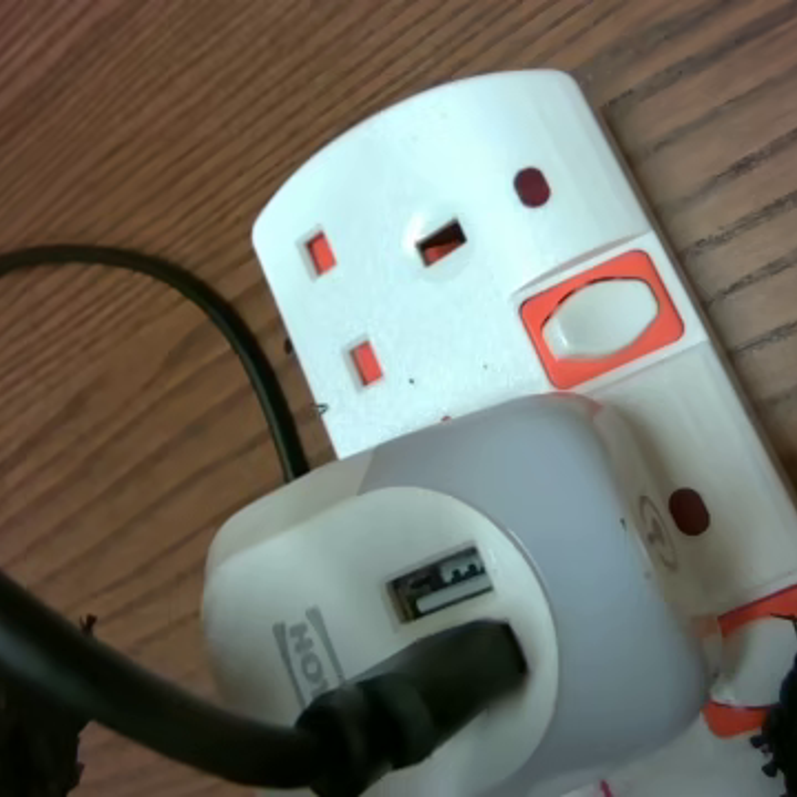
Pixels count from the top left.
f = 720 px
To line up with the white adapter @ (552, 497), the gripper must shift right.
